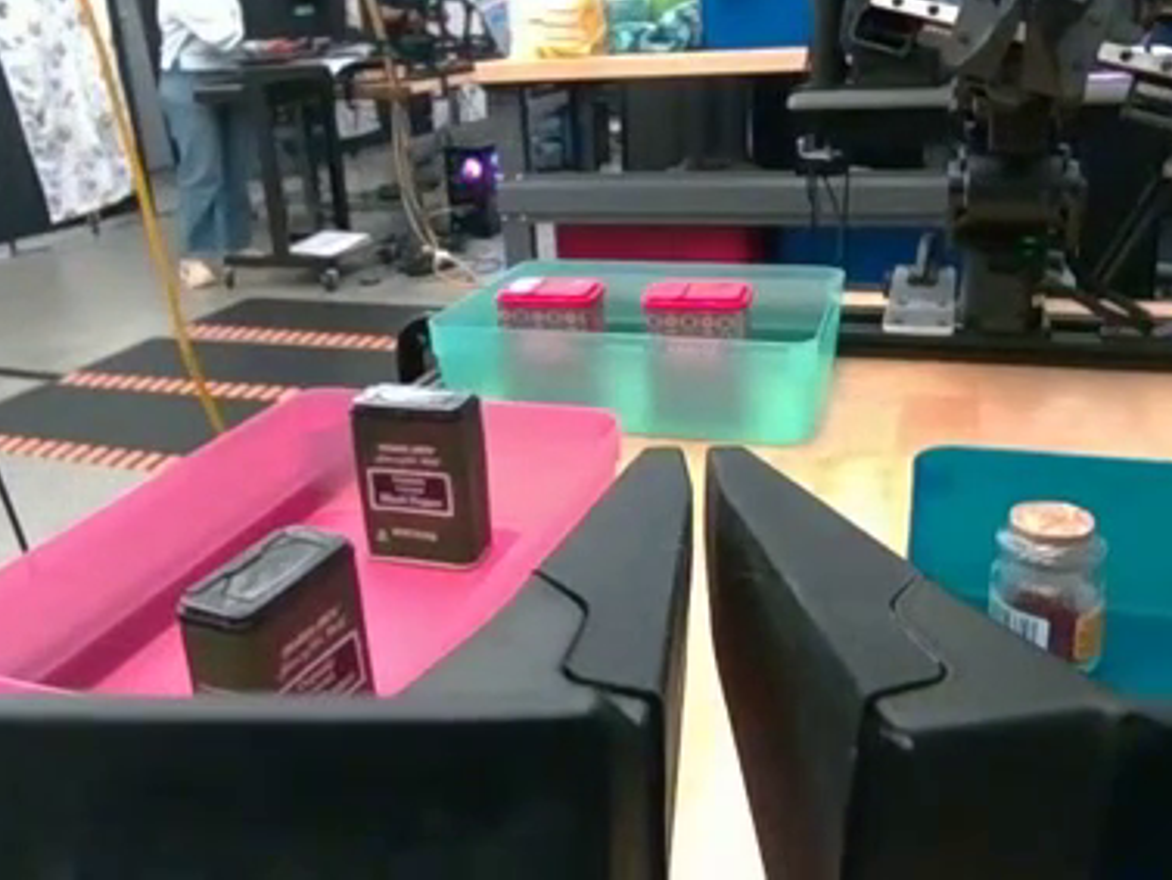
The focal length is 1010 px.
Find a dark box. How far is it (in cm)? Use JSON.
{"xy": [275, 635], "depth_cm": 31.7}
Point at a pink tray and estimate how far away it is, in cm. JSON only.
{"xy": [63, 626], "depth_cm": 39.6}
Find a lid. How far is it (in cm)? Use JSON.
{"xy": [669, 293], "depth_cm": 64.5}
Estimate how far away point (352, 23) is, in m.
4.81
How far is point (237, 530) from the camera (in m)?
0.49
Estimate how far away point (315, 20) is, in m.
4.40
